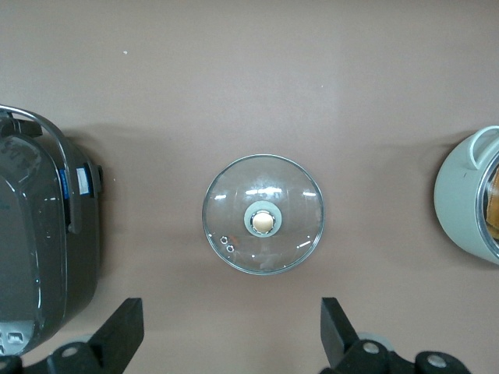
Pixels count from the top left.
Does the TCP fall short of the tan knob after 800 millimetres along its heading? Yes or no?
No
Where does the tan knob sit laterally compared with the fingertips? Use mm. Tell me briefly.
Around 28 millimetres right.
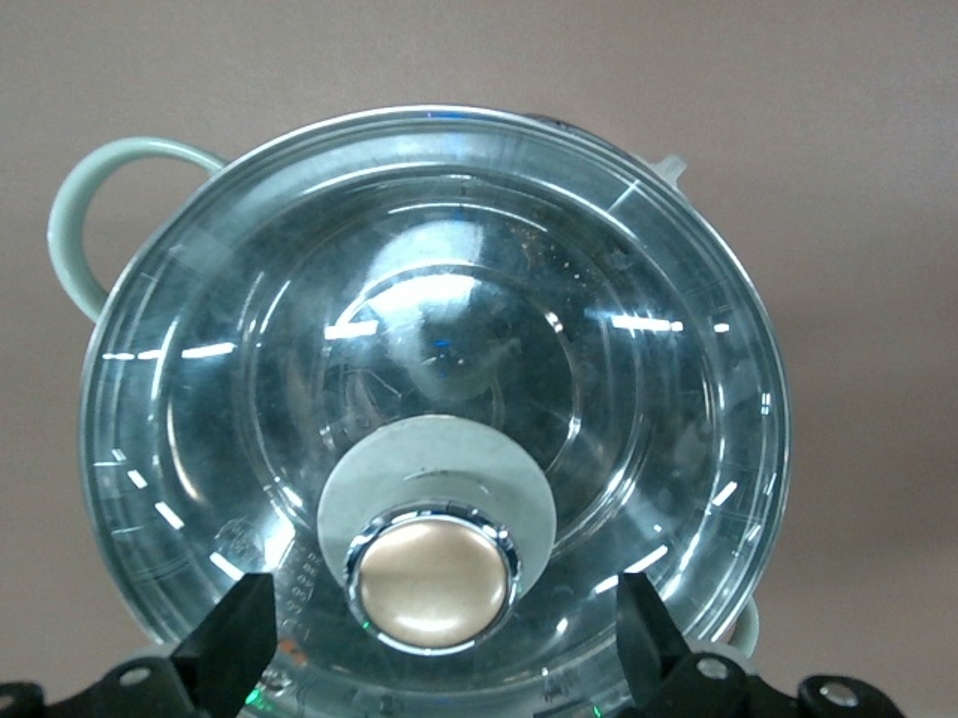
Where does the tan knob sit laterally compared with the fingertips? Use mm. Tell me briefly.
Around 2 millimetres left.
